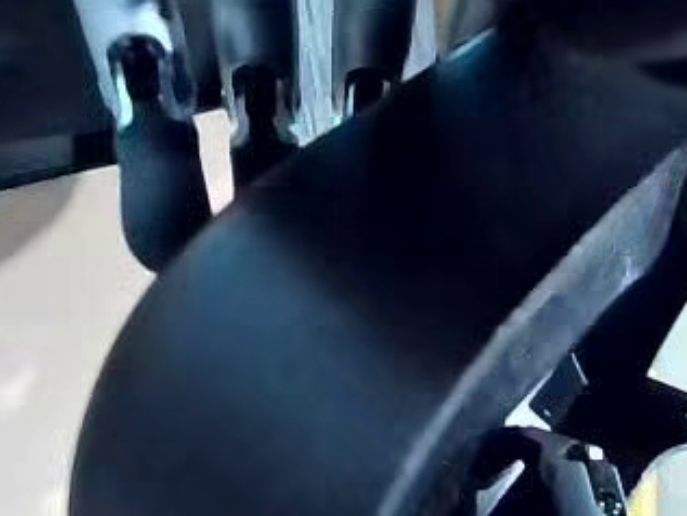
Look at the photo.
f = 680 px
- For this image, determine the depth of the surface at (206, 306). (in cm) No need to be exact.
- That's 9 centimeters.
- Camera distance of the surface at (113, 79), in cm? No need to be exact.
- 12 centimeters.
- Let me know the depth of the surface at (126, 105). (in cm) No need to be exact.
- Roughly 13 centimeters from the viewpoint.
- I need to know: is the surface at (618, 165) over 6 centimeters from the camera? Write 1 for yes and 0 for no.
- 1
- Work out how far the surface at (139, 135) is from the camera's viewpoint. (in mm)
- Maybe 128 millimeters.
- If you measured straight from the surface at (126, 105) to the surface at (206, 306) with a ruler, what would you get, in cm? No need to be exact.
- That's roughly 5 centimeters.
